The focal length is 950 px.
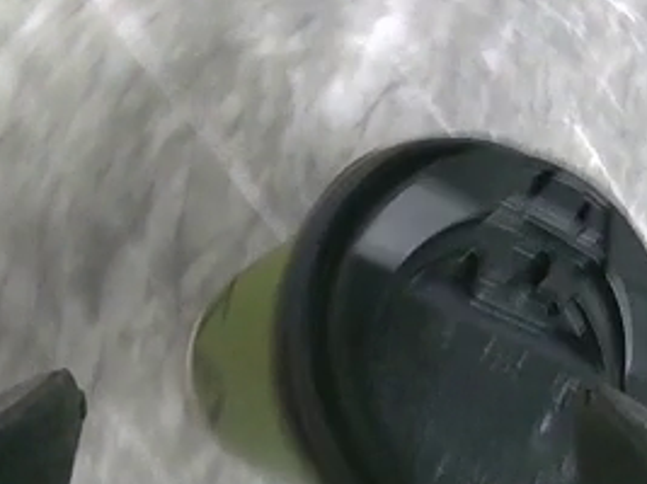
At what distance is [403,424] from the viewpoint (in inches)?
6.90

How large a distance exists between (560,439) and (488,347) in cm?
2.5

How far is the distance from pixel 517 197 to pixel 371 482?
0.064 meters

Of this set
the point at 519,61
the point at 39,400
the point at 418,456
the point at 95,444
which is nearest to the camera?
the point at 39,400

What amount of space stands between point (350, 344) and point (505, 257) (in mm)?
38

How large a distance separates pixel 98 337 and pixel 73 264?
22 millimetres

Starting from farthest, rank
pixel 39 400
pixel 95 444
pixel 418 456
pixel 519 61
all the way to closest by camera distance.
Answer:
pixel 519 61 → pixel 95 444 → pixel 418 456 → pixel 39 400

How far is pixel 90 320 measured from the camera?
275 millimetres

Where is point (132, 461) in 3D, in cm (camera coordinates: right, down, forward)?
(-5.5, 6.4, 27.4)

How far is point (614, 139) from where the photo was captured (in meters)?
0.375

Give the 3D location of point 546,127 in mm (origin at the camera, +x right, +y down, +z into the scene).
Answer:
(85, -43, 360)

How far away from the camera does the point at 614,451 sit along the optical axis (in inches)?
4.95

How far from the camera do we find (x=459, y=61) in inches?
13.65

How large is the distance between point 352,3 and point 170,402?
14.9 centimetres

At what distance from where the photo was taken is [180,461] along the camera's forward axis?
0.280 meters

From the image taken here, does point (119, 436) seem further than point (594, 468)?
Yes

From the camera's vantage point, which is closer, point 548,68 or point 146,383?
point 146,383

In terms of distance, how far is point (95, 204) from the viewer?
28.1cm

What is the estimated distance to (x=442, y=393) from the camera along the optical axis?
7.08 inches

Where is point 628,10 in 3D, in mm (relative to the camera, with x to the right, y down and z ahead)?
(125, -94, 388)

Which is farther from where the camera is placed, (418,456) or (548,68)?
(548,68)

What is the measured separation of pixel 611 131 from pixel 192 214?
0.178 metres

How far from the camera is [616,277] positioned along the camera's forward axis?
0.646 ft
